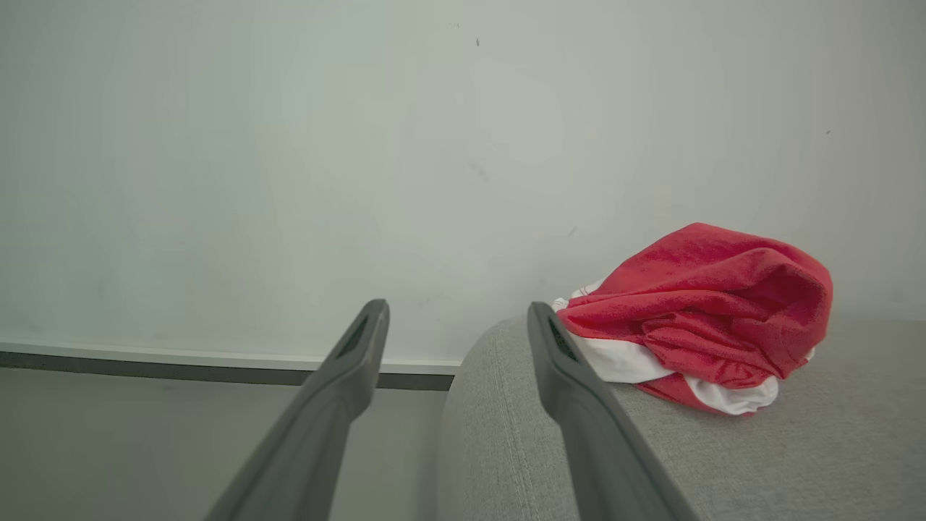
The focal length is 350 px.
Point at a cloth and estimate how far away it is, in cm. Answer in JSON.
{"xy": [699, 324], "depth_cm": 22.9}
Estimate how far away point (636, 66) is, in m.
0.460
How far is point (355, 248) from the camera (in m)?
0.569
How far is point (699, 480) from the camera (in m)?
0.186
